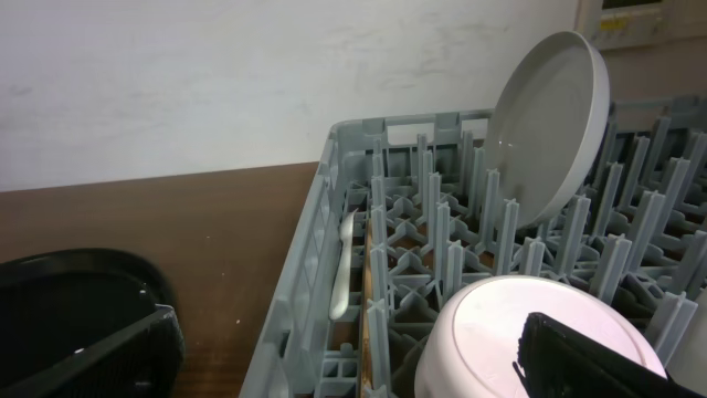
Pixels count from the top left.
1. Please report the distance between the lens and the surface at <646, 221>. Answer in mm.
Its depth is about 297 millimetres.
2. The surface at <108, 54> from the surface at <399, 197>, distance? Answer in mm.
Approximately 496 millimetres.
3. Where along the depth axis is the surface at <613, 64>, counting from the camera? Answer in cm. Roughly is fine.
Maybe 56 centimetres.
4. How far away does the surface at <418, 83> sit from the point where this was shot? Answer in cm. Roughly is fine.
It's roughly 57 centimetres from the lens.
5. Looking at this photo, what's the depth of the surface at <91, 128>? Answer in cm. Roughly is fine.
It's roughly 61 centimetres from the lens.
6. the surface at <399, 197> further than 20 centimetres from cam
Yes.
